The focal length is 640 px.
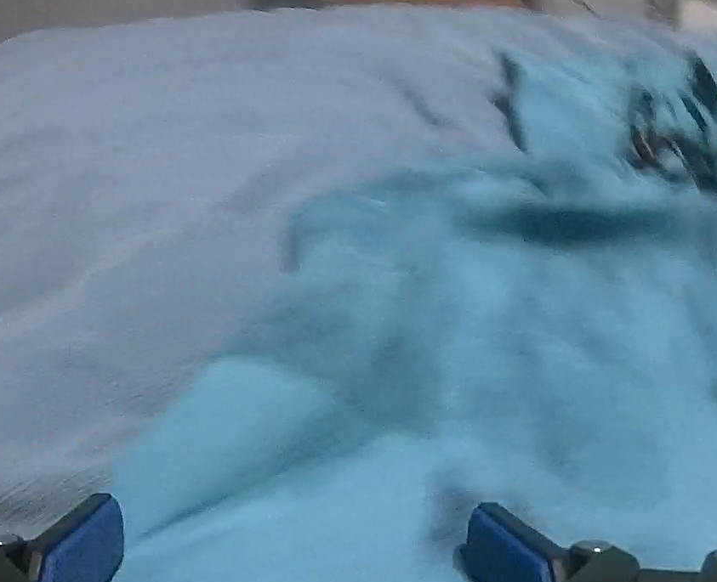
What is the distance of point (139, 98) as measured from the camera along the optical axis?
528 mm

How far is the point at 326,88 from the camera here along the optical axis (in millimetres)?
527

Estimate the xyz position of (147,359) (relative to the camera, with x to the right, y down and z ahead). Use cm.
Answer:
(-8.6, 2.7, 25.0)

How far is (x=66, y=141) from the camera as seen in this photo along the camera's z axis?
45.8 centimetres

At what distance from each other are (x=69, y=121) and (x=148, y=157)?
13.4 cm

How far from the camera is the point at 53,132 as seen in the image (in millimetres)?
478

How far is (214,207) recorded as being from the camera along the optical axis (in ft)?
1.175

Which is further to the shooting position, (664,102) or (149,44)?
(149,44)

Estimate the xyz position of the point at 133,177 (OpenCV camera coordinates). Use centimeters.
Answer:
(-14.6, -7.7, 39.8)

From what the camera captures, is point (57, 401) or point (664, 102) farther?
point (664, 102)

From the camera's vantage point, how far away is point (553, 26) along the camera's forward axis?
0.724 m

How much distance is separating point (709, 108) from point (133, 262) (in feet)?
1.457

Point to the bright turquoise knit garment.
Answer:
(489, 388)

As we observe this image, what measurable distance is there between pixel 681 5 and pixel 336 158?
1.392 meters

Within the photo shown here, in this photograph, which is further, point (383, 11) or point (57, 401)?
point (383, 11)

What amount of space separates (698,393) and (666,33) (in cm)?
69.4

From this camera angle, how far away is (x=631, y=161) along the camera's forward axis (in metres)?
0.395

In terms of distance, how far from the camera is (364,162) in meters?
0.406
